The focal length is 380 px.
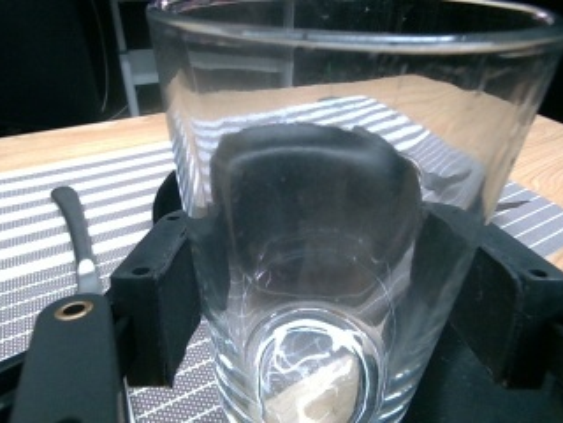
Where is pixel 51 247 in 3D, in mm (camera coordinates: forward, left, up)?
(266, 161, -25)

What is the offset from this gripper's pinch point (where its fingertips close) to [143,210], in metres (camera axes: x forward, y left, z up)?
(0.192, 0.121, 0.008)

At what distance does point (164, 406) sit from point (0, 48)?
1.705m

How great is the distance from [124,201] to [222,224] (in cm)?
27.4

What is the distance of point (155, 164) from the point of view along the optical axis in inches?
14.29

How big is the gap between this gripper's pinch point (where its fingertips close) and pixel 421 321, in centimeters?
4.4

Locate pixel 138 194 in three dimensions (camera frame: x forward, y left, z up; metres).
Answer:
(0.322, 0.121, 0.014)

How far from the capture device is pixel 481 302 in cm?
7.8

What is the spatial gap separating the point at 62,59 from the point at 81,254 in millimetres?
1403

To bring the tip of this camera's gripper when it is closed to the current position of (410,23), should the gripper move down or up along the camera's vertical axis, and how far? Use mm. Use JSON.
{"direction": "up", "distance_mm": 53}

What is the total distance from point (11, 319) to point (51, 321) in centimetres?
19.7

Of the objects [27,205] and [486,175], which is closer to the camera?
[486,175]

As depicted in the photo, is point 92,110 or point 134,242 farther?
point 92,110

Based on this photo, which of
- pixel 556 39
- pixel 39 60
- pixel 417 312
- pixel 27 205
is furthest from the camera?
pixel 39 60

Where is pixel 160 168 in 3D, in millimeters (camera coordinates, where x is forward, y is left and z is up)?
(357, 113, 40)

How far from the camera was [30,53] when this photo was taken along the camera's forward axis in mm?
1377

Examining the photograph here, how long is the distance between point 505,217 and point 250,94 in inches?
12.80

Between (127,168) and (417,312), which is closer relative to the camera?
(417,312)

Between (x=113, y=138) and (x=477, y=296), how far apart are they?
1.329 ft

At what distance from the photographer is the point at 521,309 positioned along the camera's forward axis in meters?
0.068

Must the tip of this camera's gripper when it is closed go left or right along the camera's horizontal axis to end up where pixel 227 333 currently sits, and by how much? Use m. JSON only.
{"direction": "left", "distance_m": 0.022}

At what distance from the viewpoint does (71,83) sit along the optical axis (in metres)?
1.408

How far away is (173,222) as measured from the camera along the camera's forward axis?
92mm

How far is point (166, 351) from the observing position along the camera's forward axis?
0.074 metres

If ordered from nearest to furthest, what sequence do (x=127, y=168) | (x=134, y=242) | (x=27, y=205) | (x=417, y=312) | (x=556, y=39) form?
1. (x=556, y=39)
2. (x=417, y=312)
3. (x=134, y=242)
4. (x=27, y=205)
5. (x=127, y=168)

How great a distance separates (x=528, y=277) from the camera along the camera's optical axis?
0.068 m

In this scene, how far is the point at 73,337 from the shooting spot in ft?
0.198
